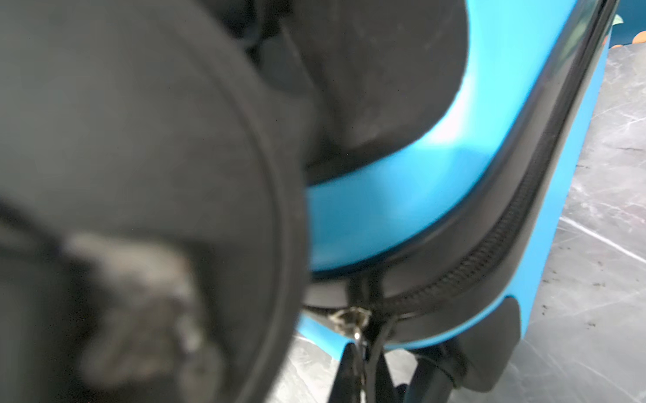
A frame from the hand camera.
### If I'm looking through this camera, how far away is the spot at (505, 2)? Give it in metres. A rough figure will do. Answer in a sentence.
Looking through the camera, the spot at (505, 2) is about 0.06 metres away.

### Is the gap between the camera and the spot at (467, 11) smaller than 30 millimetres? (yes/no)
no

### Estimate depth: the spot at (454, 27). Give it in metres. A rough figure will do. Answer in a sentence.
The spot at (454, 27) is at a depth of 0.06 metres.

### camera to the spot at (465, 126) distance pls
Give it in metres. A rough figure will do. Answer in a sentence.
The spot at (465, 126) is at a depth of 0.07 metres.

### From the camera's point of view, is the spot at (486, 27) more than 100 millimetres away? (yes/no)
no

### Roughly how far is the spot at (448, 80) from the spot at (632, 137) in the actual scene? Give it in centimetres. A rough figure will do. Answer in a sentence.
A straight line from the spot at (448, 80) to the spot at (632, 137) would be 29 centimetres long.

